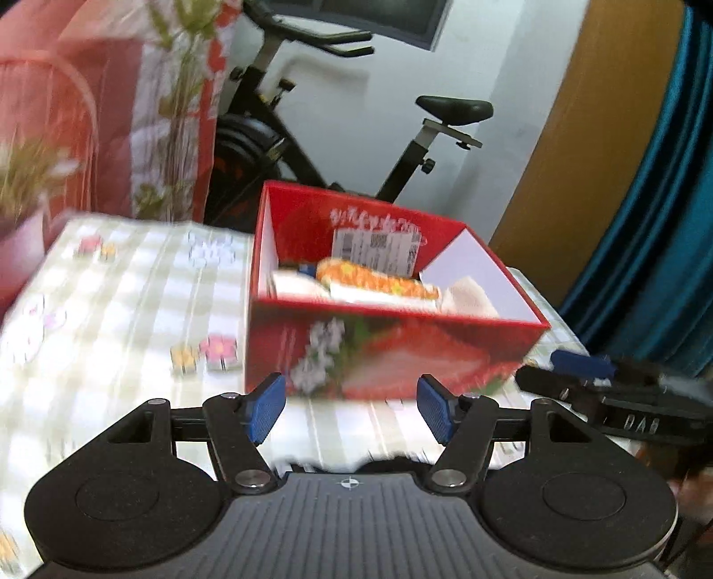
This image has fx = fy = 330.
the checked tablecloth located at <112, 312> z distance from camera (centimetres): 32
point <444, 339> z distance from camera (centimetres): 29
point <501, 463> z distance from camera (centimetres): 31
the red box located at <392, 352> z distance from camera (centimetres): 29
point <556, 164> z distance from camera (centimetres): 66
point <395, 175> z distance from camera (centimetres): 104
